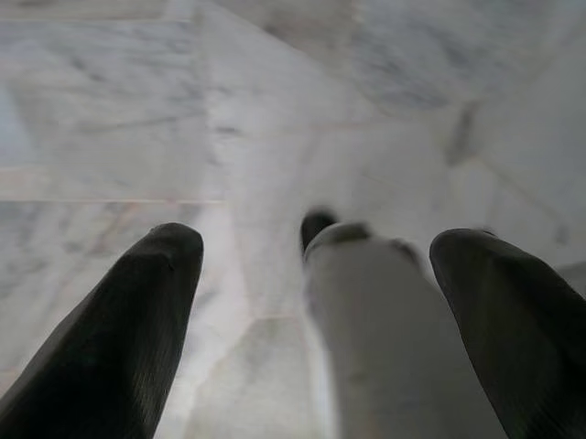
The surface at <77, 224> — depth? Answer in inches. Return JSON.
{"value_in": 25.3}
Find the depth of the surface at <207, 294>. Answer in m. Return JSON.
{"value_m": 0.645}
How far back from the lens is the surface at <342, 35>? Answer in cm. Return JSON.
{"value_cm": 61.8}
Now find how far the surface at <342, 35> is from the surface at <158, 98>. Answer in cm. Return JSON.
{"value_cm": 32.6}
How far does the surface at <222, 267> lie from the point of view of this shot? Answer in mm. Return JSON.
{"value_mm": 641}
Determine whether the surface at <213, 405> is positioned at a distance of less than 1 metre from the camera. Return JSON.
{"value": true}
